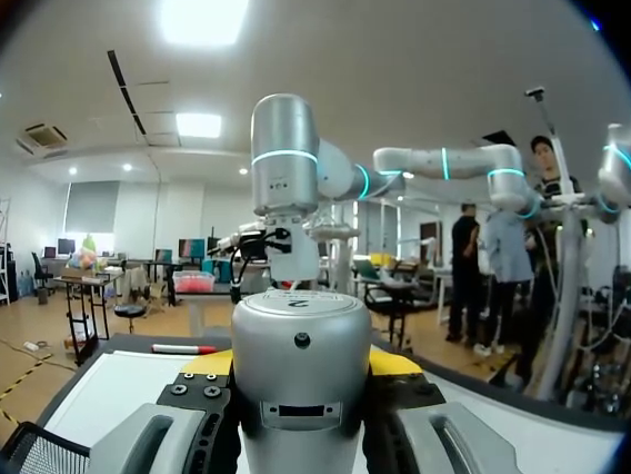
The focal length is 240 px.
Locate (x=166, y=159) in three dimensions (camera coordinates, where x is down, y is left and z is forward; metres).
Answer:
(-1.357, 2.501, 3.255)

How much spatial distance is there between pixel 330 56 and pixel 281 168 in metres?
1.992

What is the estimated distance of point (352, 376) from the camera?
6.9cm

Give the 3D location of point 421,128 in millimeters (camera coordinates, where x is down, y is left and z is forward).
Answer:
(-1462, -1421, 2686)

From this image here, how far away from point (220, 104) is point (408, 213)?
14.292 feet

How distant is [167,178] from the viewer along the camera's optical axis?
385.5 centimetres

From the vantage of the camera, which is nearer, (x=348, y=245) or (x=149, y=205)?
(x=348, y=245)

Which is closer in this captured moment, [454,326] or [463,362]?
[463,362]

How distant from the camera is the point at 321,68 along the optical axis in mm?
1790

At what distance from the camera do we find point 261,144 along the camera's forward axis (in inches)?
12.61

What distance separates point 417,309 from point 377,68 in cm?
382.2

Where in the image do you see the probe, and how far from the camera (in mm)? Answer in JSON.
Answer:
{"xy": [300, 345], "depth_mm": 65}

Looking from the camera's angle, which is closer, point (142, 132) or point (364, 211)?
point (142, 132)

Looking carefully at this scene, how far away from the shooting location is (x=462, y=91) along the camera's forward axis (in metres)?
1.754

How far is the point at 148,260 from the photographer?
3.534 metres

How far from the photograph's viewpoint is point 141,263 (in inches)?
129.91

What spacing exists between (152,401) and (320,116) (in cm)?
300.9

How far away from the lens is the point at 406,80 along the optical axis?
1831mm
